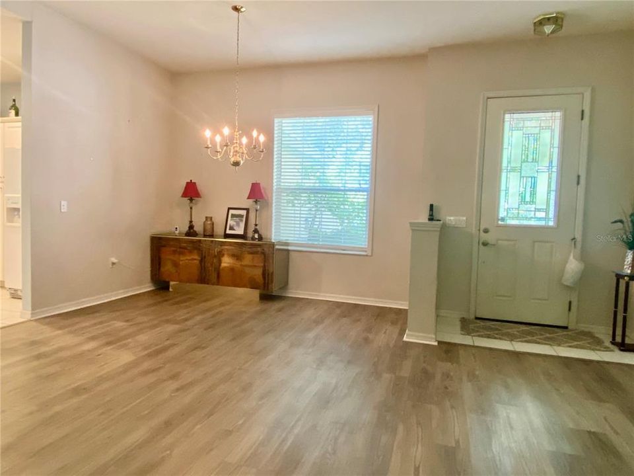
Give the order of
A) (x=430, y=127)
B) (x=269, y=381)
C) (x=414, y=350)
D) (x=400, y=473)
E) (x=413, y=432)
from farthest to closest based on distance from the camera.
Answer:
(x=430, y=127), (x=414, y=350), (x=269, y=381), (x=413, y=432), (x=400, y=473)

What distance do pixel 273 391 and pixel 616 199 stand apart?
12.5 ft

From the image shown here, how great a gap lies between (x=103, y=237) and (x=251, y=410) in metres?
3.30

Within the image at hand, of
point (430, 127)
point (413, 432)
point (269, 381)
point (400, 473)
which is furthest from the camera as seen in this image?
point (430, 127)

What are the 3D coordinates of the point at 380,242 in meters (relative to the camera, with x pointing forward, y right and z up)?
(4.85, 0.79, -0.06)

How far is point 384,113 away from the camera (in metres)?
4.75

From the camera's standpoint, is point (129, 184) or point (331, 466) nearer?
point (331, 466)

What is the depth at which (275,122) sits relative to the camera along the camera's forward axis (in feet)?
17.0

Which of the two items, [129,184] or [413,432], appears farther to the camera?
[129,184]

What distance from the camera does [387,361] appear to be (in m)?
3.04

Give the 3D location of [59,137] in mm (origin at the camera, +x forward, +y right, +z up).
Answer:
(3941, -2610, 1019)

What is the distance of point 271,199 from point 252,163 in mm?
553

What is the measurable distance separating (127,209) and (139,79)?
167cm

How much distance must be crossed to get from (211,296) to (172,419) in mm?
3033

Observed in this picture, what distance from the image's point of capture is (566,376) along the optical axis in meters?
2.86

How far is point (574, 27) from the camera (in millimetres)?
3725

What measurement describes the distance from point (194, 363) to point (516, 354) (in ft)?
8.59

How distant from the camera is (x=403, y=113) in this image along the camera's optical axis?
184 inches

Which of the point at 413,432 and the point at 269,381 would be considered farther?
the point at 269,381

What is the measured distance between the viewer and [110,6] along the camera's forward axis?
3658 mm

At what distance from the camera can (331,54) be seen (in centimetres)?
464

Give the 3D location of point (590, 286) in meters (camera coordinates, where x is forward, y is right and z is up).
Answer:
(3.98, 2.80, -0.50)

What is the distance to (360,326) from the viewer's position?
13.0 ft
